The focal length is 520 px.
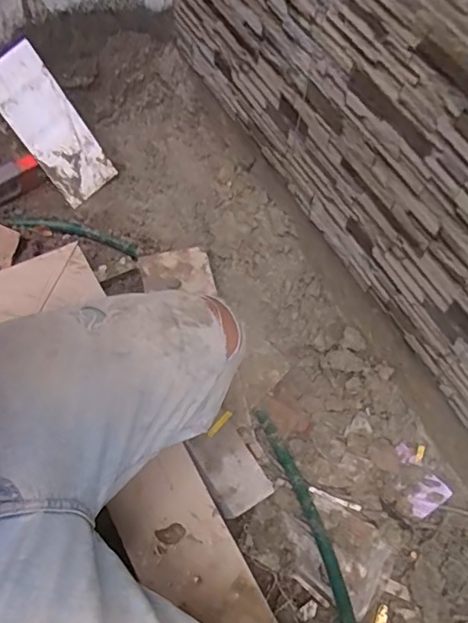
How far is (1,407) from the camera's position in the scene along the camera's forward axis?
0.41 meters

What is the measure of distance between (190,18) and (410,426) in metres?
0.77

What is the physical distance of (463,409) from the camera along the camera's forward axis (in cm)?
69.4

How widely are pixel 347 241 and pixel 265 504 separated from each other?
0.40 m

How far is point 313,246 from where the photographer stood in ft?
3.02

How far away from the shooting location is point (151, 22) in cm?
102.7

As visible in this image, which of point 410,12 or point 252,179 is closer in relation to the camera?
point 410,12

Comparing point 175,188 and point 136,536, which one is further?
point 175,188

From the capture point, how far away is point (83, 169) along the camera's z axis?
0.99m

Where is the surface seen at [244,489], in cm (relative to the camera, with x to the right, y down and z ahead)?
(1.4, 25.1, 69.5)

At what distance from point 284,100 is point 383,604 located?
0.73m

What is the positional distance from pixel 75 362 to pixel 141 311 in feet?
0.32

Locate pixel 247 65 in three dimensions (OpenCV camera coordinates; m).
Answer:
(0.015, -0.362, 0.871)

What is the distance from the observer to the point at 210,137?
3.478ft

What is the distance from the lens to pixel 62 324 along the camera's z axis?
0.47m

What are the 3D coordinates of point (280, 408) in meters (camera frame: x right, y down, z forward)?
(0.072, 0.159, 0.819)

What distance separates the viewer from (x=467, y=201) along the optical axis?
58.6cm

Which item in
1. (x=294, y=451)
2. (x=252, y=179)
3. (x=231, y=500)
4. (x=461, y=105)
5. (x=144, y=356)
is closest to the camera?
(x=144, y=356)

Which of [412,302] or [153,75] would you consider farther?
[153,75]

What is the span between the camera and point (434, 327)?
693mm

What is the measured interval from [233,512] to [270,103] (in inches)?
23.96

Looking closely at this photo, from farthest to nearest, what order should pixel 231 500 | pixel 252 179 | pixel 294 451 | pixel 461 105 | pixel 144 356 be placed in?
pixel 252 179 → pixel 294 451 → pixel 231 500 → pixel 461 105 → pixel 144 356

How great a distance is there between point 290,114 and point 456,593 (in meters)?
0.72
